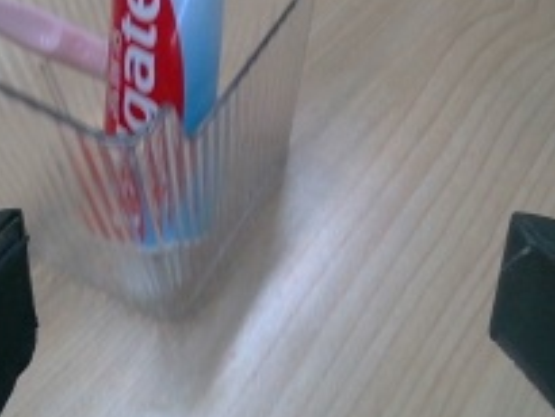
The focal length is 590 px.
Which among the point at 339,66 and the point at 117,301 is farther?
the point at 339,66

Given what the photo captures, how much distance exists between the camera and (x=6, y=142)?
0.15 m

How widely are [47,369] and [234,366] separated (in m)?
0.07

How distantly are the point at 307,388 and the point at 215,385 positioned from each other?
32 mm

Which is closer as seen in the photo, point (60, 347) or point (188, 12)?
point (188, 12)

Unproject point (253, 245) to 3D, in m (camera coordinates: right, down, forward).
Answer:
(-0.010, 0.015, 0.231)

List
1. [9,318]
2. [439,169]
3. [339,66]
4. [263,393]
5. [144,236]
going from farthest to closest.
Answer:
1. [339,66]
2. [439,169]
3. [263,393]
4. [144,236]
5. [9,318]

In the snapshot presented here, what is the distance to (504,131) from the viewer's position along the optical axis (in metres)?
0.27

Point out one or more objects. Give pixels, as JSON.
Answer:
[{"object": "clear ribbed cup", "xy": [115, 158]}]

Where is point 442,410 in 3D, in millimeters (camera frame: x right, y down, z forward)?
(55, 68, 198)

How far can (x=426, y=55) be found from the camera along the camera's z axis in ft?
0.97

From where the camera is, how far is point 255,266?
226 millimetres

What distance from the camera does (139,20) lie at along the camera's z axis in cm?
16.1

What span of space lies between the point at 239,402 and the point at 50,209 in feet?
0.29

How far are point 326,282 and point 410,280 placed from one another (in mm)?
32

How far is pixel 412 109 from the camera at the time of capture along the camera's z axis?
0.28m

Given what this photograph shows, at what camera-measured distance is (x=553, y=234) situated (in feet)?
0.30

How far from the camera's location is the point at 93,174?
0.14 m
